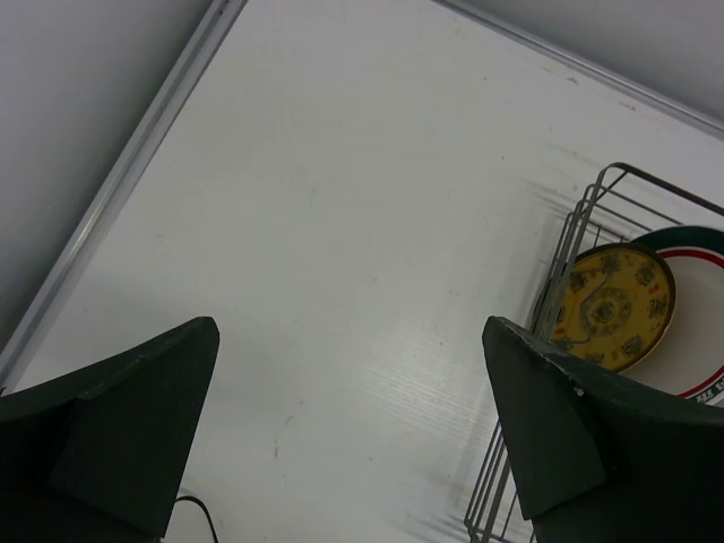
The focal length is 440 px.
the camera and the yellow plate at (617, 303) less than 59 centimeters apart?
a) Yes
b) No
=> a
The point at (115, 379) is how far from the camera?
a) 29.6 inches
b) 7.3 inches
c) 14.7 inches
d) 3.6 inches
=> d
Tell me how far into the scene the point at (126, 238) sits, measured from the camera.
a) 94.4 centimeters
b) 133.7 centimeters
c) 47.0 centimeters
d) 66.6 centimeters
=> c
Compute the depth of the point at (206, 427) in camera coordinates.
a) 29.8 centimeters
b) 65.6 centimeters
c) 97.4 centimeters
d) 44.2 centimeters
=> d
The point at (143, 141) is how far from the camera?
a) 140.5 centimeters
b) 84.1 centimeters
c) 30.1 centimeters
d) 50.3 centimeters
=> d
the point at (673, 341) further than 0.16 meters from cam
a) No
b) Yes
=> b
